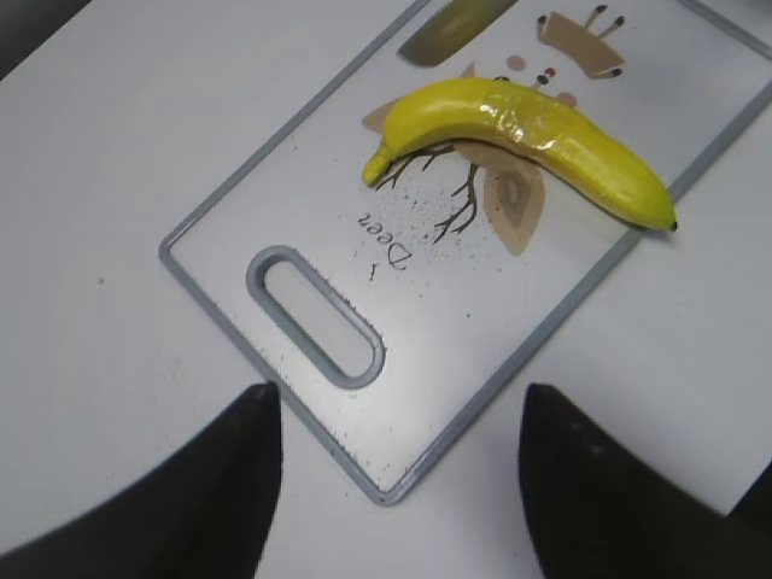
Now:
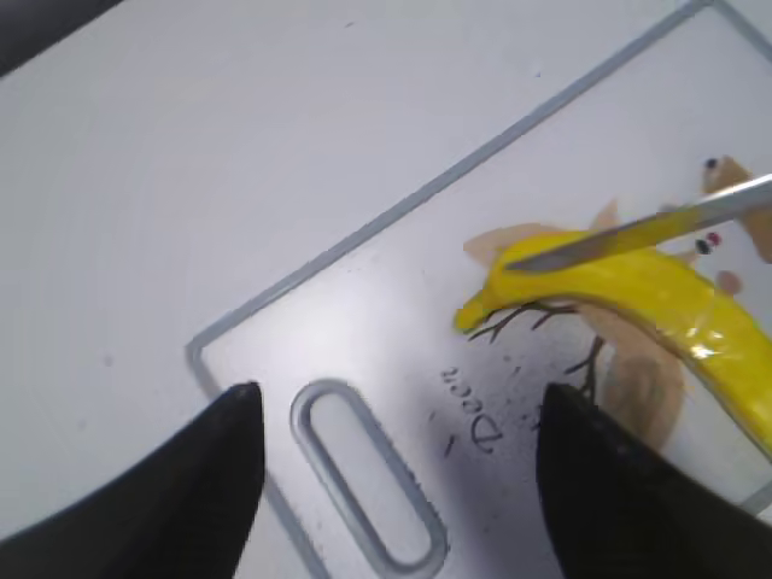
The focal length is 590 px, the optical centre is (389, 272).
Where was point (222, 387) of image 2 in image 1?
[191, 271]
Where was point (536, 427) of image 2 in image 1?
[436, 241]
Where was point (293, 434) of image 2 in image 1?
[250, 294]
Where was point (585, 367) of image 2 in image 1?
[466, 188]
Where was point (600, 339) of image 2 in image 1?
[474, 165]
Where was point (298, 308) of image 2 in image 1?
[240, 199]
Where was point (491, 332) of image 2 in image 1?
[391, 180]
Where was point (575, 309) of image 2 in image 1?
[452, 148]
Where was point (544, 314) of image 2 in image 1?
[430, 157]
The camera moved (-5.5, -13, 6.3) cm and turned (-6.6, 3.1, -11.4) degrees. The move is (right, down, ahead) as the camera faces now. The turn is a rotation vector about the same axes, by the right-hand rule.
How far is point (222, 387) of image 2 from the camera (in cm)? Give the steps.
In image 1: (191, 271)
Lens distortion: small
Without the rotation = (191, 271) rotated by (6.6, -3.1, 11.4) degrees = (164, 159)
Disparity in y = 159 - 387 = -228 px
Pixels from centre = 159 - 272 = -113 px
Depth = (focal length * move down - pixels from centre * move ahead) / disparity = (590 * (-13) - (-113) * 6.3) / (-228) = (-7670 - (-711.9)) / (-228) = -6958.1 / (-228) = 30.5 cm
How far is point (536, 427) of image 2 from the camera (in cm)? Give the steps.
In image 1: (436, 241)
Lens distortion: small
Without the rotation = (436, 241) rotated by (6.6, -3.1, 11.4) degrees = (417, 180)
Disparity in y = 180 - 427 = -247 px
Pixels from centre = 180 - 272 = -92 px
Depth = (focal length * move down - pixels from centre * move ahead) / disparity = (590 * (-13) - (-92) * 6.3) / (-247) = (-7670 - (-579.6)) / (-247) = -7090.4 / (-247) = 28.7 cm
